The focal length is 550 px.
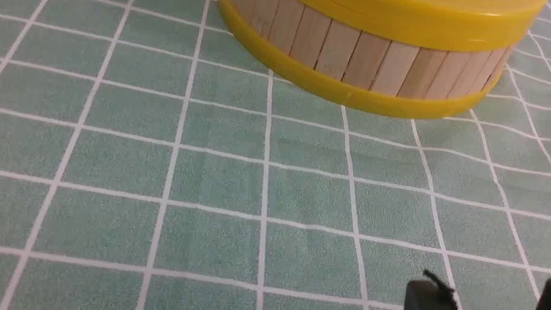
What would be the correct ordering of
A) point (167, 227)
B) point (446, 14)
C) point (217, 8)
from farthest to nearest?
point (217, 8) > point (446, 14) > point (167, 227)

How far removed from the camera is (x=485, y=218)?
300 mm

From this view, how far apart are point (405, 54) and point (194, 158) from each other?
14.0cm

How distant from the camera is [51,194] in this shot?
235 millimetres

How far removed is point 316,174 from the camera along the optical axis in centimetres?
28.9

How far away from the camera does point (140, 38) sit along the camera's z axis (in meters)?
0.333

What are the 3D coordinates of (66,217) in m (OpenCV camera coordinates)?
(-0.087, 0.026, 0.228)

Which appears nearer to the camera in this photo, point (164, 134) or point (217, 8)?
point (164, 134)

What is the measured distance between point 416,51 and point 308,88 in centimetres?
6.7

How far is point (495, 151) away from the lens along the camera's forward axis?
0.349m

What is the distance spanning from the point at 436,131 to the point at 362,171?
0.075 m

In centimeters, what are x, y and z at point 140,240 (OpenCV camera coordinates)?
(-5.7, 3.6, 23.0)

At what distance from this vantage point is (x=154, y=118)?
286 mm

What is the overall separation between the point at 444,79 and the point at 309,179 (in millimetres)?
118

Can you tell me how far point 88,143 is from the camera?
26.2 centimetres

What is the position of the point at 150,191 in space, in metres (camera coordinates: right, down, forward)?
(-0.057, 0.017, 0.251)

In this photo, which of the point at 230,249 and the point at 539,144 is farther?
the point at 539,144

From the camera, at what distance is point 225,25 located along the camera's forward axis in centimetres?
36.9

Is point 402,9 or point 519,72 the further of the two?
point 519,72

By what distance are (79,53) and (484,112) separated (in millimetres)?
263

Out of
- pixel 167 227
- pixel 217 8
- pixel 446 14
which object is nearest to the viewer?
pixel 167 227

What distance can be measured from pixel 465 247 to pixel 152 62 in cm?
20.0

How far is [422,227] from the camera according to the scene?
0.925 feet
